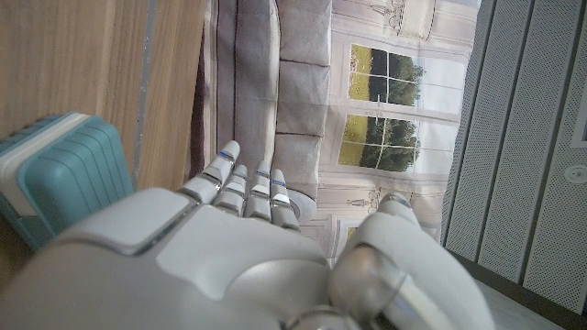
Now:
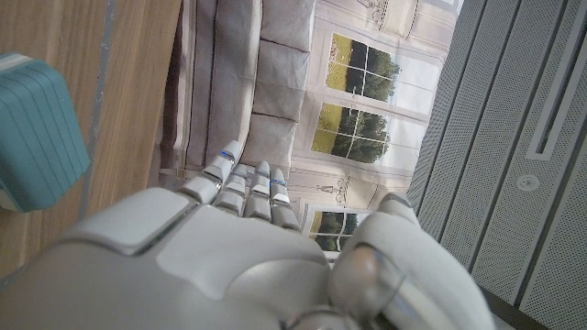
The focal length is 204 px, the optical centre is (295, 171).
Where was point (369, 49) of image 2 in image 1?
[389, 55]
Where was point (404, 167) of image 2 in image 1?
[438, 172]
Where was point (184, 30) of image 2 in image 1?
[206, 61]
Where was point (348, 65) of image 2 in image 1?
[369, 74]
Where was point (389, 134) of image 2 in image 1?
[419, 139]
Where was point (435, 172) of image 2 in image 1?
[464, 172]
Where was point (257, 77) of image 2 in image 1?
[279, 97]
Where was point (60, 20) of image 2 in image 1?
[107, 71]
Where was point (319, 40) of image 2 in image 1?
[338, 53]
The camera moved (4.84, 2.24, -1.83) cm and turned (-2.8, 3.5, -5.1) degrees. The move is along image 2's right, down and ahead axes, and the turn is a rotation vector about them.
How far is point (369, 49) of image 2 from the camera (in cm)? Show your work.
In image 1: (389, 55)
Lens distortion: small, but non-square pixels can throw off triangulation
Estimated depth: about 64.9 cm
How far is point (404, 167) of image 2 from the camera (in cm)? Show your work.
In image 1: (438, 172)
Lens distortion: small
Without the rotation = (438, 172) rotated by (2.8, -3.5, 5.1) degrees = (420, 174)
Parallax in x = 420 - 404 = 16 px
Pixels from centre = 420 - 295 = 125 px
Depth = (focal length * move right - pixels from centre * move ahead) / parallax = (204 * 4.84 - 125 * (-1.83)) / 16 = (987.36 - (-228.75)) / 16 = 1216.11 / 16 = 76.0 cm
